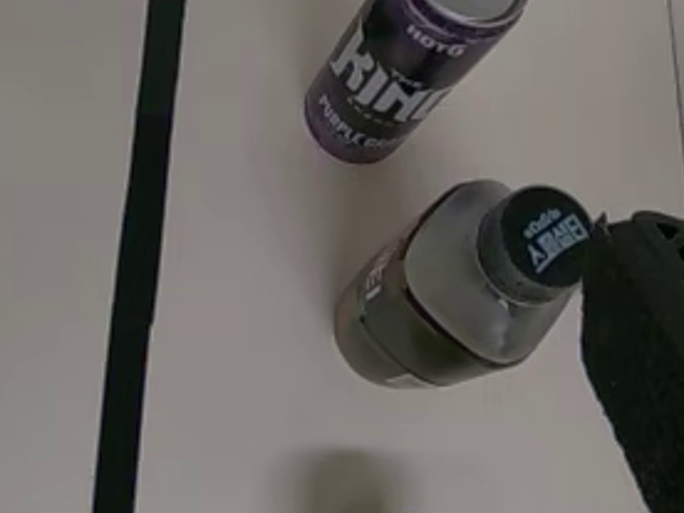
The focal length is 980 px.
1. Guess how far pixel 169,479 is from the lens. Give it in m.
0.448
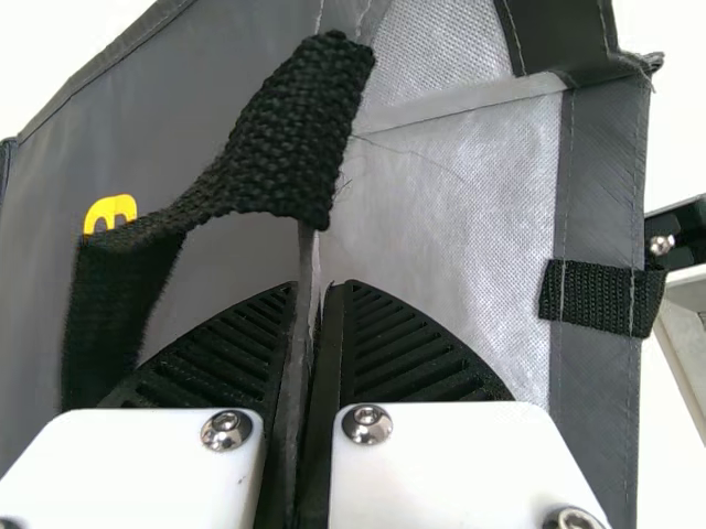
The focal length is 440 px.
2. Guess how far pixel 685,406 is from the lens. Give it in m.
0.432
